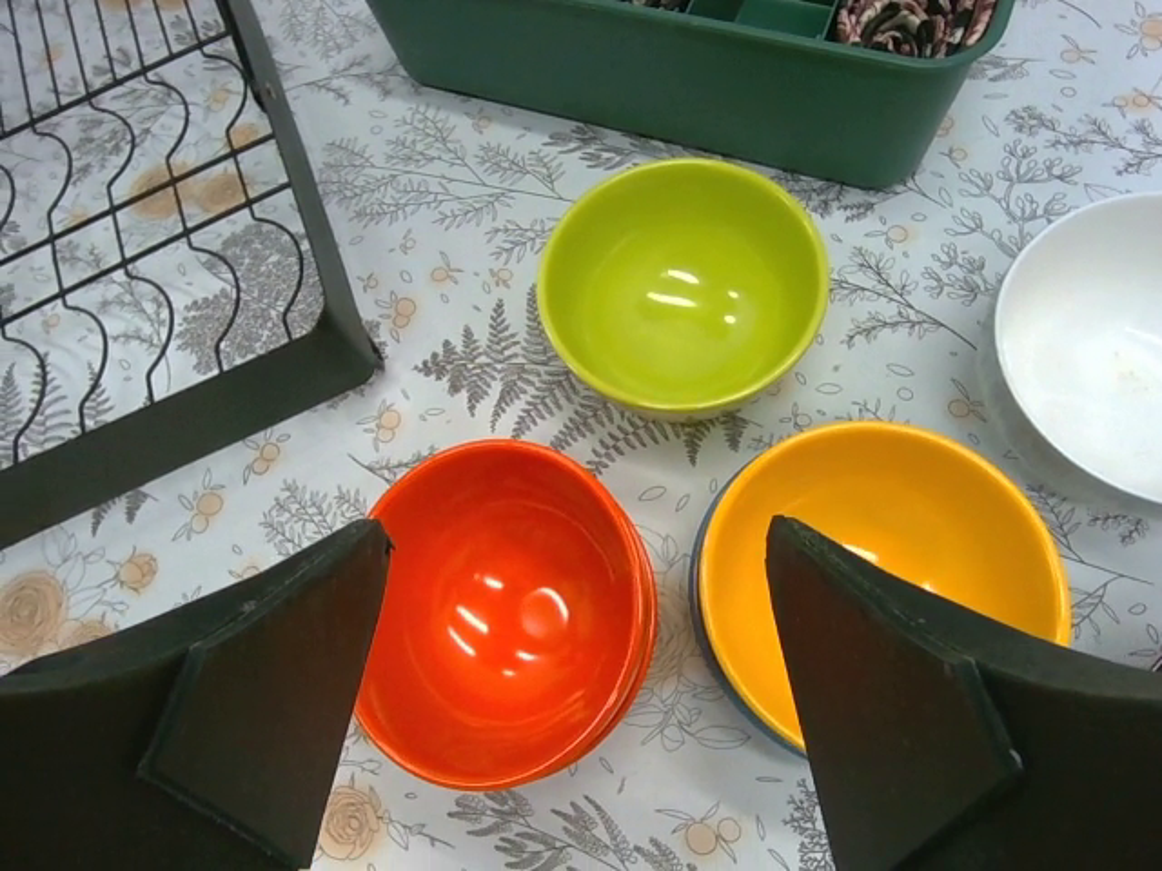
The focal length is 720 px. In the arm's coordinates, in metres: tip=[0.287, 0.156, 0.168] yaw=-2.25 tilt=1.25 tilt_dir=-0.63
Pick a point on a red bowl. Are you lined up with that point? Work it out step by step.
Red bowl: at (511, 634)
Spot straight below the gripper: (623, 610)
Gap right in the image ~ -0.044 m
Gap up in the image ~ -0.006 m
Image right, in the arm's axes = (cos(yaw), sin(yaw)) = (cos(-2.25), sin(-2.25)) = (-0.628, -0.778)
Image up, in the arm's axes = (-sin(yaw), cos(yaw)) = (0.778, -0.628)
Move = gap right * image right + gap up * image up = -0.044 * (-0.628, -0.778) + (-0.006) * (0.778, -0.628) = (0.023, 0.038) m
New position = tip + move = (0.287, 0.156) + (0.023, 0.038) = (0.310, 0.194) m
Distance to move = sqrt(0.023**2 + 0.038**2) = 0.044 m
Lined up (within 0.02 m)? 0.044 >= 0.02, so no
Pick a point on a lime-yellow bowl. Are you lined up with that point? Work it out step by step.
Lime-yellow bowl: at (683, 280)
Spot straight below the gripper: (623, 610)
Gap right in the image ~ 0.028 m
Gap up in the image ~ 0.141 m
Image right, in the arm's axes = (cos(yaw), sin(yaw)) = (cos(-2.25), sin(-2.25)) = (-0.628, -0.778)
Image up, in the arm's axes = (-sin(yaw), cos(yaw)) = (0.778, -0.628)
Move = gap right * image right + gap up * image up = 0.028 * (-0.628, -0.778) + 0.141 * (0.778, -0.628) = (0.092, -0.110) m
New position = tip + move = (0.287, 0.156) + (0.092, -0.110) = (0.379, 0.046) m
Distance to move = sqrt(0.092**2 + (-0.110)**2) = 0.143 m
Lined up (within 0.02 m)? 0.143 >= 0.02, so no
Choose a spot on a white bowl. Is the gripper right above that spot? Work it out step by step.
White bowl: at (1079, 303)
Spot straight below the gripper: (623, 610)
Gap right in the image ~ 0.195 m
Gap up in the image ~ 0.129 m
Image right, in the arm's axes = (cos(yaw), sin(yaw)) = (cos(-2.25), sin(-2.25)) = (-0.628, -0.778)
Image up, in the arm's axes = (-sin(yaw), cos(yaw)) = (0.778, -0.628)
Move = gap right * image right + gap up * image up = 0.195 * (-0.628, -0.778) + 0.129 * (0.778, -0.628) = (-0.022, -0.233) m
New position = tip + move = (0.287, 0.156) + (-0.022, -0.233) = (0.265, -0.077) m
Distance to move = sqrt((-0.022)**2 + (-0.233)**2) = 0.234 m
Lined up (within 0.02 m)? 0.234 >= 0.02, so no
